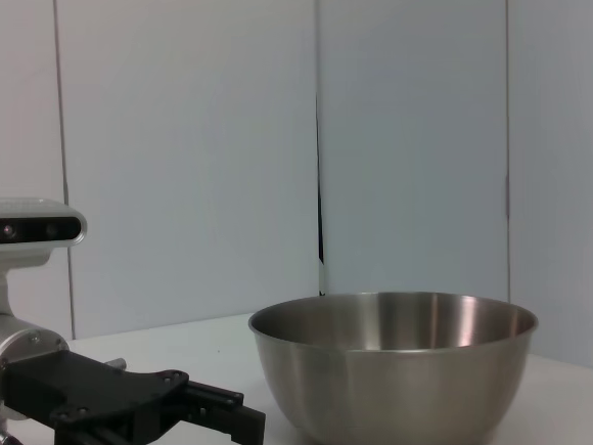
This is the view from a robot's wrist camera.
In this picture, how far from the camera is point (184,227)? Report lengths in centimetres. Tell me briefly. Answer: 89.9 centimetres.
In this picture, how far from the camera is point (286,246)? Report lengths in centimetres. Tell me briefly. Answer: 99.6 centimetres.
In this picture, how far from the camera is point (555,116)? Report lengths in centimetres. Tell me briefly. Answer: 65.4 centimetres.
